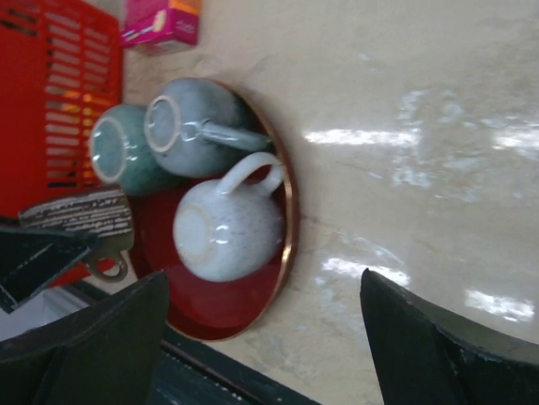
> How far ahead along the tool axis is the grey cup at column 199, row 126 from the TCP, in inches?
Approx. 7.8 inches.
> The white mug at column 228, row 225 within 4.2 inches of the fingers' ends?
No.
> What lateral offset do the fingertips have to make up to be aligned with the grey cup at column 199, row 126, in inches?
Left: 2.3 inches.
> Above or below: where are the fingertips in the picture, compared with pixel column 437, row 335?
Above.
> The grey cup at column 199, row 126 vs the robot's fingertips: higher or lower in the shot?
Higher.
